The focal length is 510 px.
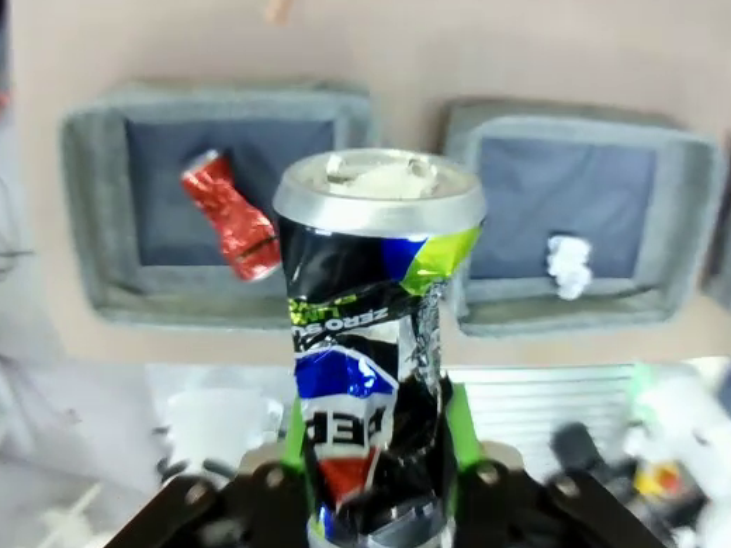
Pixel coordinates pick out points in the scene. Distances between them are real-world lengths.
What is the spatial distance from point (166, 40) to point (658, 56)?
0.503 meters

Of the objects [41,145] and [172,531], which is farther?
[41,145]

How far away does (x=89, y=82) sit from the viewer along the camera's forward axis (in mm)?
435

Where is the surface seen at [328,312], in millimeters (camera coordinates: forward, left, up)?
(106, 8, -8)

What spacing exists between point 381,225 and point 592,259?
1.688 ft

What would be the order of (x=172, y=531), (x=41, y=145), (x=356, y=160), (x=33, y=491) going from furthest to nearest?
(x=33, y=491) > (x=41, y=145) > (x=356, y=160) > (x=172, y=531)

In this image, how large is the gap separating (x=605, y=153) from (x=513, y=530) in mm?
485

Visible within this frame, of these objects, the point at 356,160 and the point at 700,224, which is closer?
the point at 356,160

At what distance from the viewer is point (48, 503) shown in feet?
6.057

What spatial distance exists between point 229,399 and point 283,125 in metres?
0.436

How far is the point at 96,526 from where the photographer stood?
6.640 feet

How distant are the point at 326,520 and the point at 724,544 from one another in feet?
2.332

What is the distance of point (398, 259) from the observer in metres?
0.100

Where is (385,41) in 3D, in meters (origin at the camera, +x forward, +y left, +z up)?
(0.441, -0.020, 0.216)

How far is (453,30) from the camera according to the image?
43.8cm

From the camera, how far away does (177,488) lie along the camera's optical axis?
10.3cm

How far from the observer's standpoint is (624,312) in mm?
521

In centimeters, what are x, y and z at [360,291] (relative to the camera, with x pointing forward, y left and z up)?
(10.3, 0.1, -0.4)

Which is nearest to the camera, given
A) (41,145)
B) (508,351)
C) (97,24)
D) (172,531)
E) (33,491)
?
(172,531)

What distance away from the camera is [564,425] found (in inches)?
34.25

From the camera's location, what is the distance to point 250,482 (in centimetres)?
10.6

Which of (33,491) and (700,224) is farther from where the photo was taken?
(33,491)

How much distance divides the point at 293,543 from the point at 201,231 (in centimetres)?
45.8
